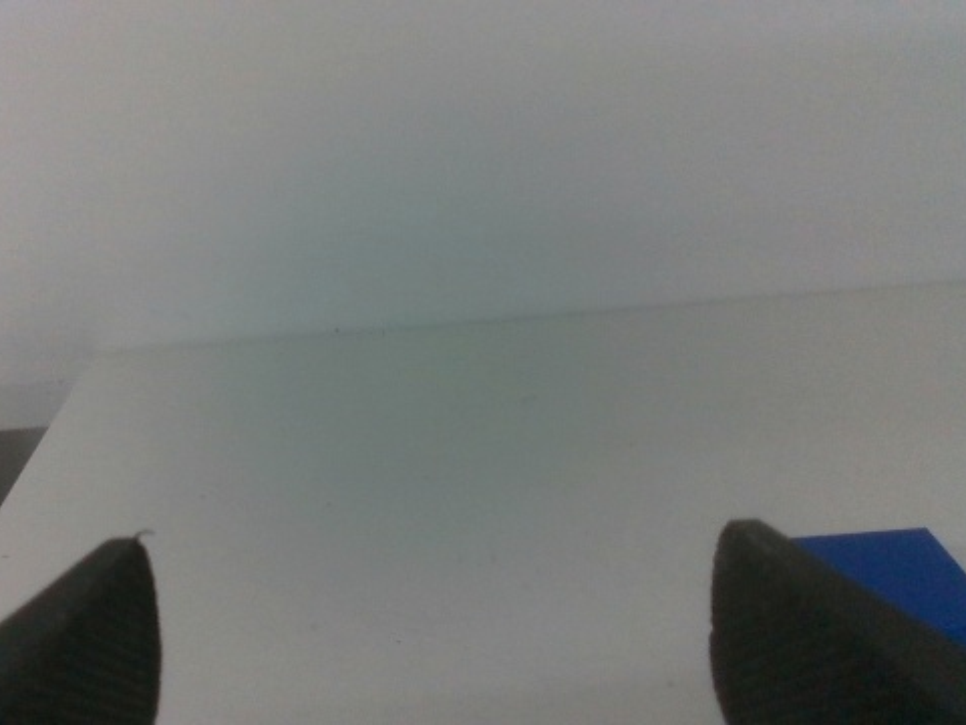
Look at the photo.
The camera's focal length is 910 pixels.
Q: Which way is the blue cube seen at [898, 562] from the fingertips, left or right, and how far?
A: 16.4 cm right
Q: Given the gripper's current pointing direction, how far ahead of the fingertips is the blue cube seen at [898, 562]?
A: 16.3 cm
